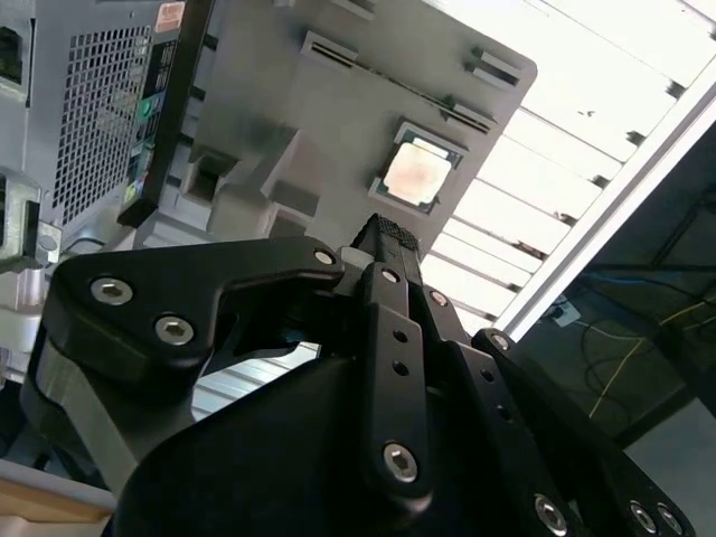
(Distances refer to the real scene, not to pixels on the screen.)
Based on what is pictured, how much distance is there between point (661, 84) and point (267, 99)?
0.291m

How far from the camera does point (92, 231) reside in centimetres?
29.9

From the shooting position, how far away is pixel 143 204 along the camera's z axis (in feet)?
1.191

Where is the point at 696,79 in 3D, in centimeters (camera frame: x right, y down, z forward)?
(24.7, -13.4, 31.8)

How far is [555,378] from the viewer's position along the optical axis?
5.237ft

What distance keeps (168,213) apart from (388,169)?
0.201m

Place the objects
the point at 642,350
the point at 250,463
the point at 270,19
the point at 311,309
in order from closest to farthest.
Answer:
the point at 250,463, the point at 311,309, the point at 270,19, the point at 642,350

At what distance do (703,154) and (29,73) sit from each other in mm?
1422

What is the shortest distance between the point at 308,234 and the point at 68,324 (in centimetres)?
32.5

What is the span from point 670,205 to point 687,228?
0.292 ft

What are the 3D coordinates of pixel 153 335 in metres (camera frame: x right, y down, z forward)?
(-0.032, 0.011, 0.070)

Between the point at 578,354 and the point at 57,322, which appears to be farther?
the point at 578,354

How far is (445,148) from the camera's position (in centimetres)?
33.4

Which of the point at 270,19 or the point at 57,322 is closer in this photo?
the point at 57,322

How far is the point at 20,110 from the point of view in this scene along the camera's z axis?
18.1cm

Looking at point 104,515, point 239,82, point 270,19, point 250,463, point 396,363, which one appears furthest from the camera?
point 104,515

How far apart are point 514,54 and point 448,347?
27.8 cm

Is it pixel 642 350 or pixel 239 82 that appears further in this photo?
pixel 642 350

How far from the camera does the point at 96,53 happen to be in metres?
0.214

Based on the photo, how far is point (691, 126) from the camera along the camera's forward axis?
33.3 centimetres

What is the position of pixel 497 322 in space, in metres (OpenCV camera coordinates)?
(0.141, 0.057, 0.442)

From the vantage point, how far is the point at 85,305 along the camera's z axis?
0.226ft

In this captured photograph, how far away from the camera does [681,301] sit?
135.0cm
